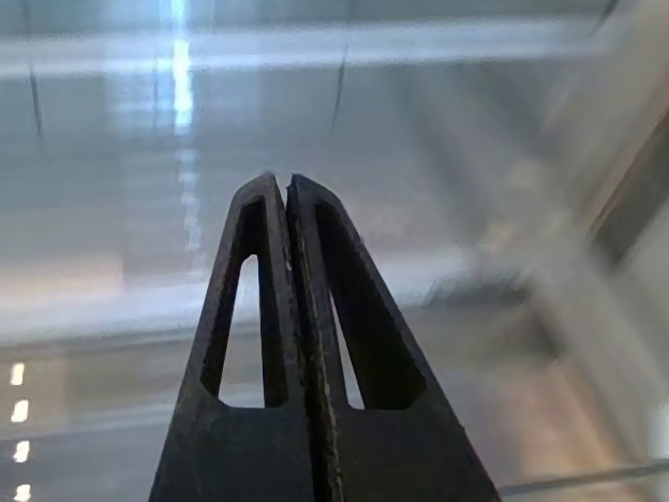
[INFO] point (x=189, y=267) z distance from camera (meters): 0.46
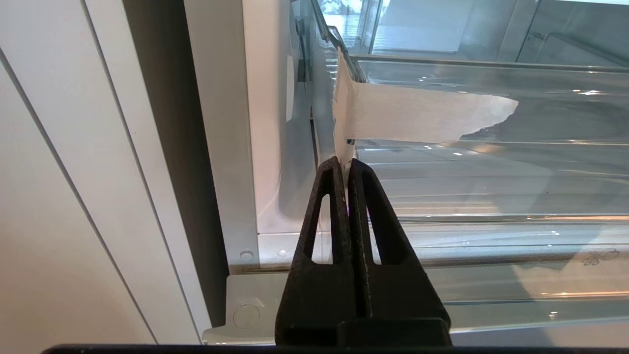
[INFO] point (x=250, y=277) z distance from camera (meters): 0.20
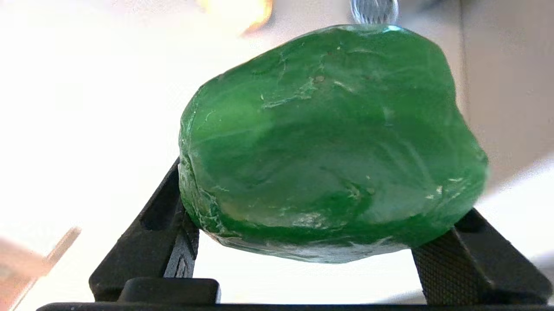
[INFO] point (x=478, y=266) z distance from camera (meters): 0.07
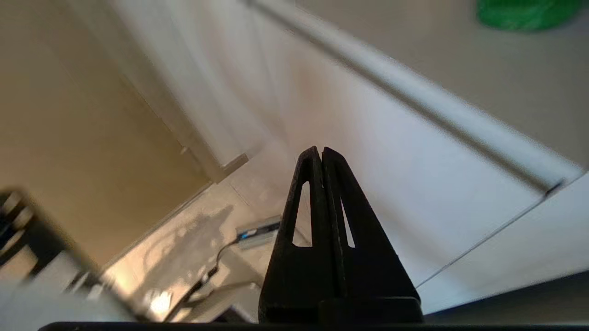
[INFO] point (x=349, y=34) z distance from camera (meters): 0.32
